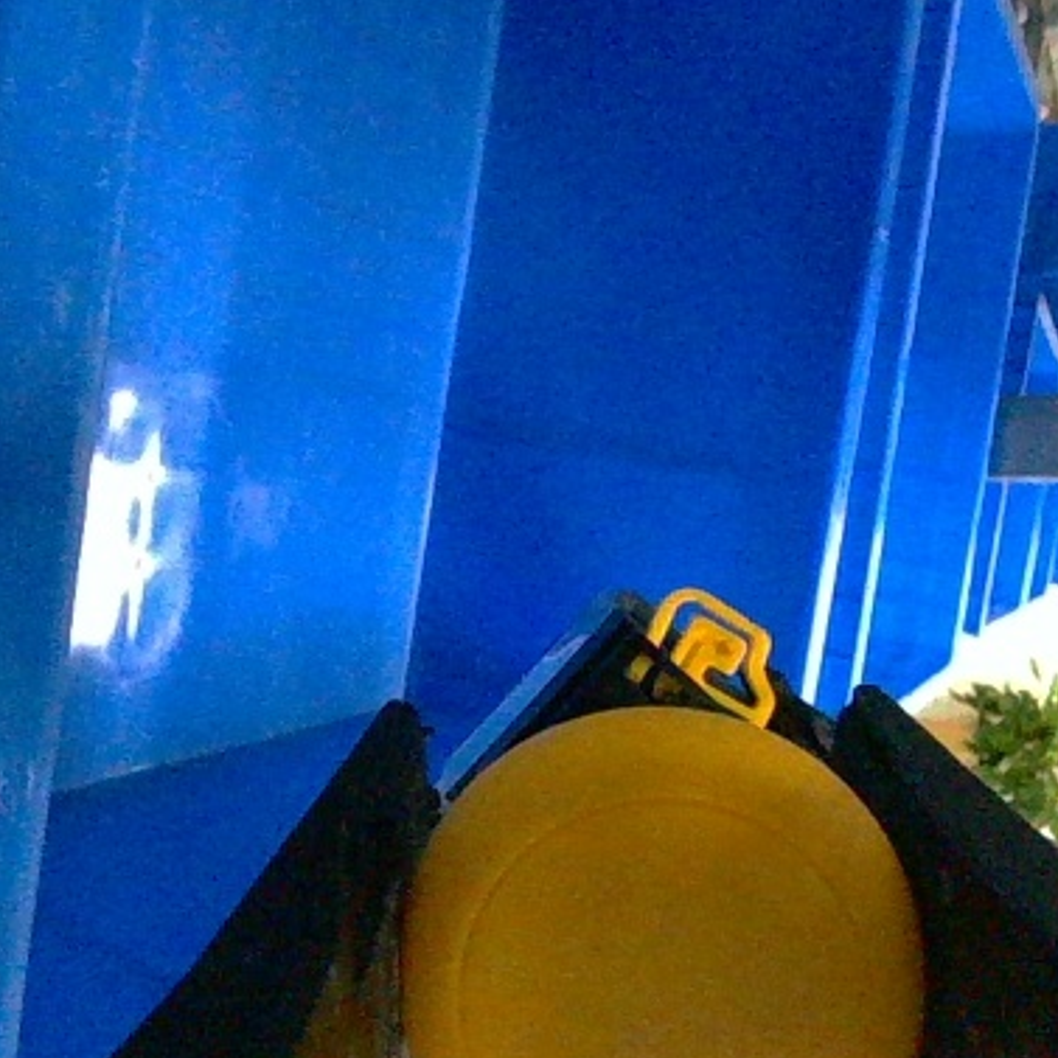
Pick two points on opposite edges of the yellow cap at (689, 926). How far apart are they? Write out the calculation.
True size ≈ 3.5 cm
Opposite edges: (405, 926), (916, 926)
Size in the image = 916 - 405 = 511 px
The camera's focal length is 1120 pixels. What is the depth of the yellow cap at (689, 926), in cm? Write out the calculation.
Distance = focal length * true size / size in the image = 1120 * 3.5 / 511 = 7.7 cm
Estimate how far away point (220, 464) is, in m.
0.388
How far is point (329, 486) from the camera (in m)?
0.438
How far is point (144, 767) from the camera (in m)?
0.383
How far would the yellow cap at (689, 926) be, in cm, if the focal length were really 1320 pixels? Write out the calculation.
Distance = focal length * true size / size in the image = 1320 * 3.5 / 511 = 9.0 cm
